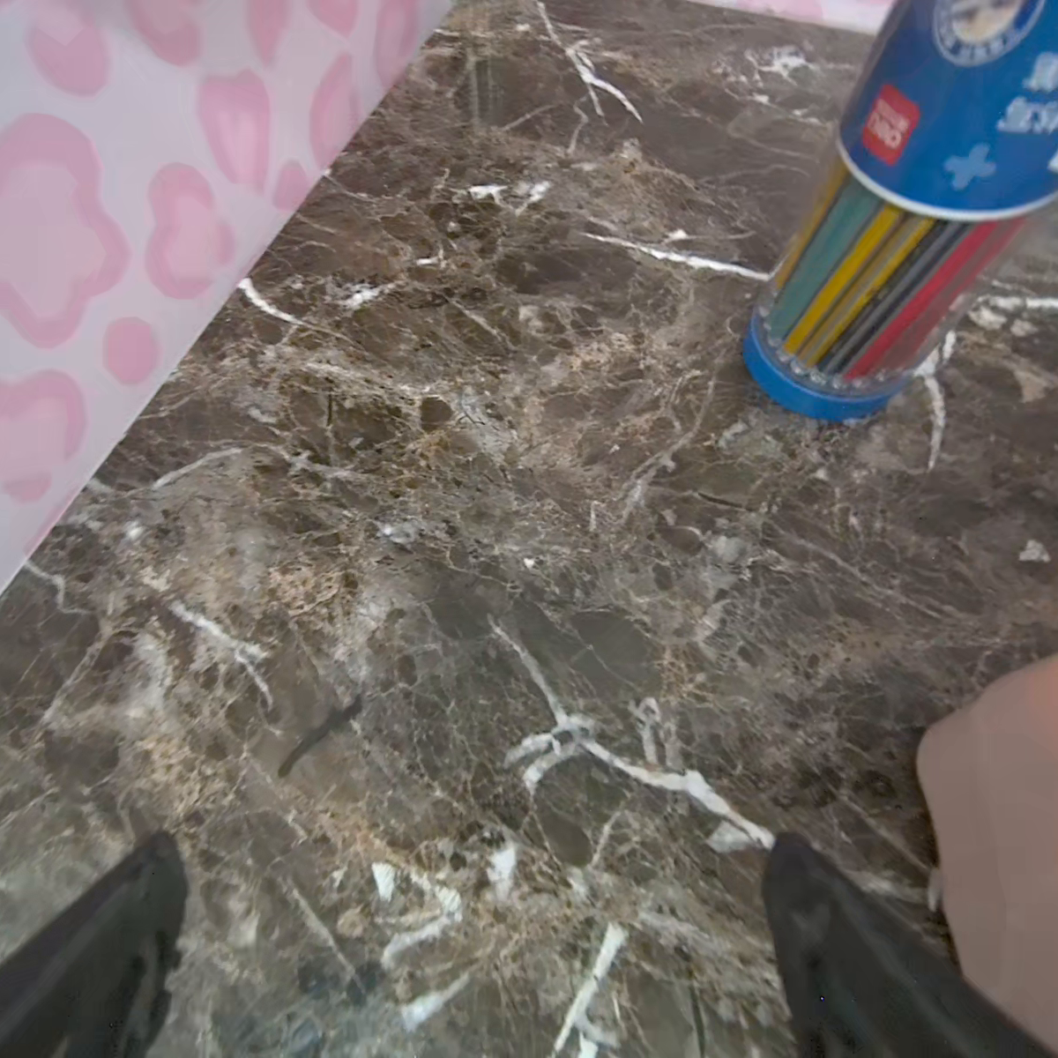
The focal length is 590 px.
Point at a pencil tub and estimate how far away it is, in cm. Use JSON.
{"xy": [997, 90], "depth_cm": 14.1}
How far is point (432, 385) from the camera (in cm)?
27.4
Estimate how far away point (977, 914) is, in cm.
16.6
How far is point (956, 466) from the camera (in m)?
0.237
